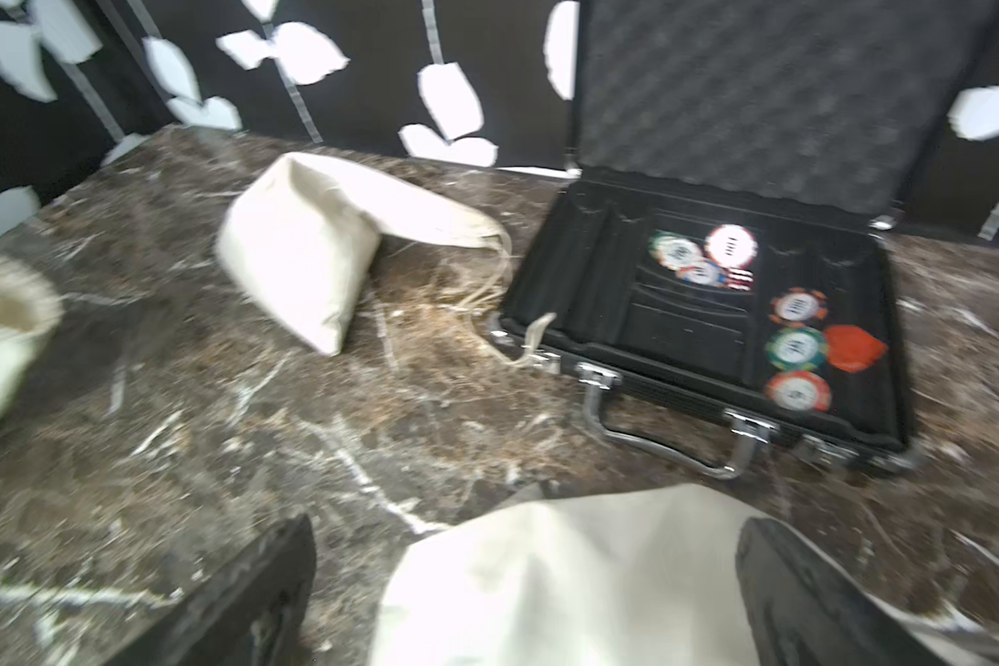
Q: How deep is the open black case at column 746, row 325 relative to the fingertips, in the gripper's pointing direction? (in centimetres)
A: 25.0 cm
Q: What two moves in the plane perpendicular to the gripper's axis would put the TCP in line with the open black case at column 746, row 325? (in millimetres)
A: right by 185 mm; down by 101 mm
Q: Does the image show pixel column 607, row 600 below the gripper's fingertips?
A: yes
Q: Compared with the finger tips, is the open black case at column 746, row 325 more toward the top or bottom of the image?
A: top
